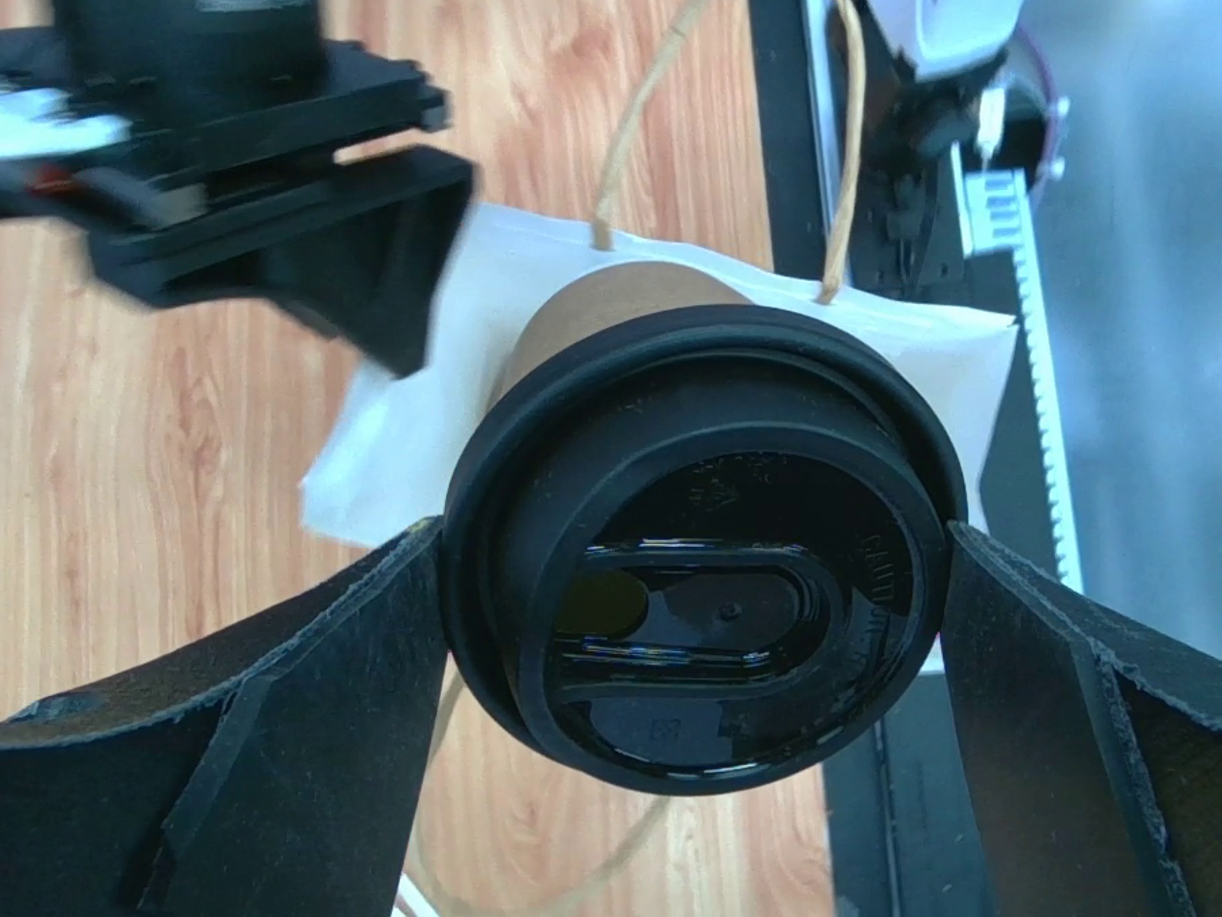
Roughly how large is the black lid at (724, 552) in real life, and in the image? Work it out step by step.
True span ≈ 7.7 cm
Endpoints: (450, 491), (943, 602)
Span in pixels = √((943 − 450)² + (602 − 491)²) = 505 px
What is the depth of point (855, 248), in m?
0.559
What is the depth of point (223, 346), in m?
0.550
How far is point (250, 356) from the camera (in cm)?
55.0
